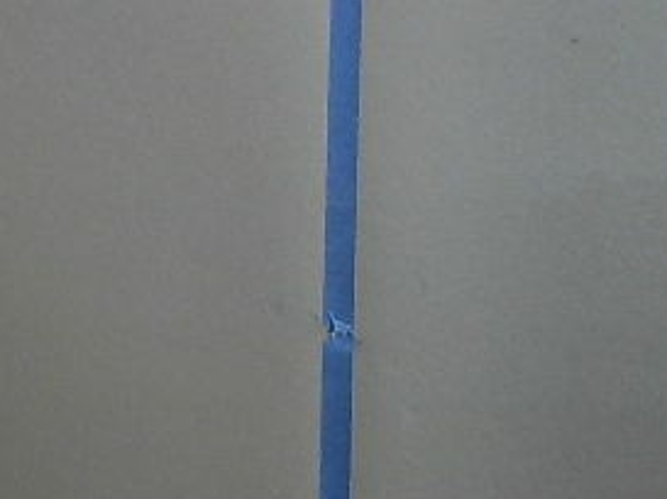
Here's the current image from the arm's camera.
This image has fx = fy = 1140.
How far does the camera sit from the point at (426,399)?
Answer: 14.5 in.
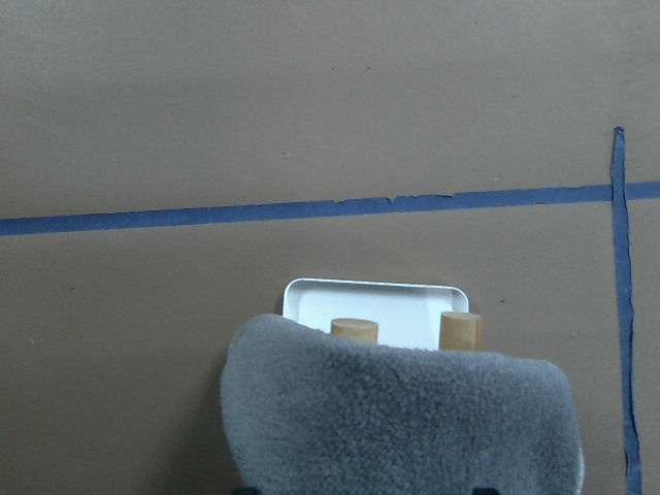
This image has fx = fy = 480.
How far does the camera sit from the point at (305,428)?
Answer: 5.7 in.
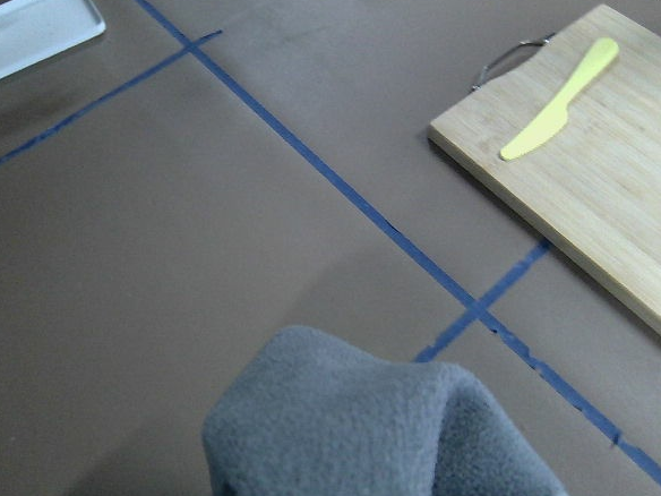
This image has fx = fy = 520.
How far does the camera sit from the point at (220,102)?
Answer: 20.2 in.
